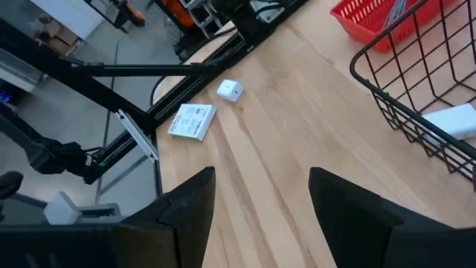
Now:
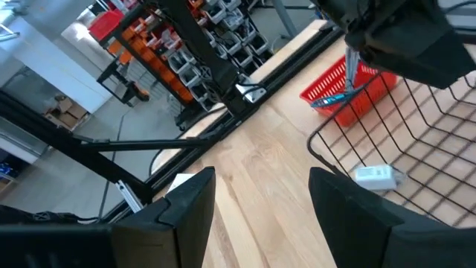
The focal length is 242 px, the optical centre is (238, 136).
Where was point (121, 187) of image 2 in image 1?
[122, 117]
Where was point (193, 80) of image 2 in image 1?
[193, 1]
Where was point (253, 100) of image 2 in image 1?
[268, 20]
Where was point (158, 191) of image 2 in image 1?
[161, 123]
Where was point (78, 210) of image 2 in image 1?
[82, 140]
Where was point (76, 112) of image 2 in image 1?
[65, 36]
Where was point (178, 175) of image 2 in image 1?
[182, 105]
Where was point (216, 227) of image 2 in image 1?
[225, 162]
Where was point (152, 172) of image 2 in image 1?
[154, 102]
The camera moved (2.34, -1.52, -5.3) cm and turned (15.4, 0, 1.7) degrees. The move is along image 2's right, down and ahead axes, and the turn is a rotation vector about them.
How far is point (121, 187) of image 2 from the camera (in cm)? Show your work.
Same point in image 1: (122, 117)
Lens distortion: small
With the camera's turn undone = (122, 117) rotated by (-15.4, 0, -1.7) degrees = (120, 186)
Shift in x = 120 - 121 = -1 px, too small to triangulate
Estimated depth ~ 62.9 cm
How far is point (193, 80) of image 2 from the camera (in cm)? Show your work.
Same point in image 1: (193, 1)
Lens distortion: small
With the camera's turn undone = (193, 1) rotated by (-15.4, 0, -1.7) degrees = (195, 78)
Shift in x = 195 - 193 = 2 px, too small to triangulate
Estimated depth ~ 217.7 cm
